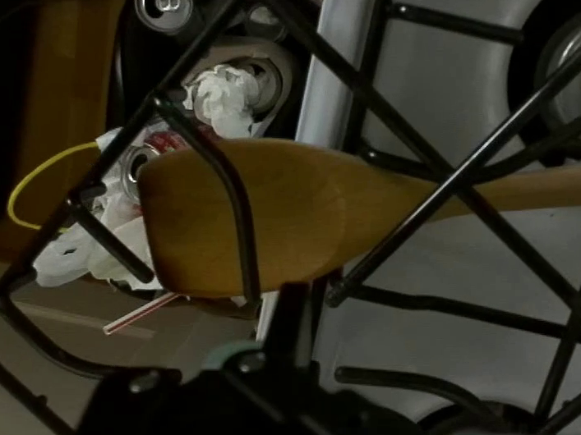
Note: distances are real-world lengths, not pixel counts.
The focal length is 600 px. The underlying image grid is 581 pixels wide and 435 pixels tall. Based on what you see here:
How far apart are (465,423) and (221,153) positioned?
0.20 metres

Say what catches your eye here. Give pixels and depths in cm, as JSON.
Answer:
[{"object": "stove cover", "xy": [458, 180], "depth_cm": 22.0}, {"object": "drink can", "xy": [163, 4], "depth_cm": 60.5}]

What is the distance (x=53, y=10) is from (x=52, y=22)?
0.02 metres

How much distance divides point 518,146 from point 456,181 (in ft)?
0.25

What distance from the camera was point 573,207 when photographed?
0.905ft

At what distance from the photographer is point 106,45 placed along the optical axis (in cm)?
119.8

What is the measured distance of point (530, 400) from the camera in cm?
31.0

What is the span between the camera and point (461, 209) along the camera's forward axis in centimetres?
26.0

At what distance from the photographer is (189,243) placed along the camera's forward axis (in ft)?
0.88

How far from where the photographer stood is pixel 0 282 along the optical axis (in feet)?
0.93

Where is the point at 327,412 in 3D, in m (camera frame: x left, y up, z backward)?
(-0.006, -0.030, -0.092)

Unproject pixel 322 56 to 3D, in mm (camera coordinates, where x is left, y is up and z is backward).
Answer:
(-12, 59, -222)

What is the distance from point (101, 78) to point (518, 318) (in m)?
1.11

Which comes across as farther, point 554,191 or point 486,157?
point 554,191

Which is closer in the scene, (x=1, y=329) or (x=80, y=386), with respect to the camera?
(x=80, y=386)

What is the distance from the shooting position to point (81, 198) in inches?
10.52

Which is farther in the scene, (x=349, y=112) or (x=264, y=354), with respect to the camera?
(x=349, y=112)

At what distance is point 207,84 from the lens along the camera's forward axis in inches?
20.96
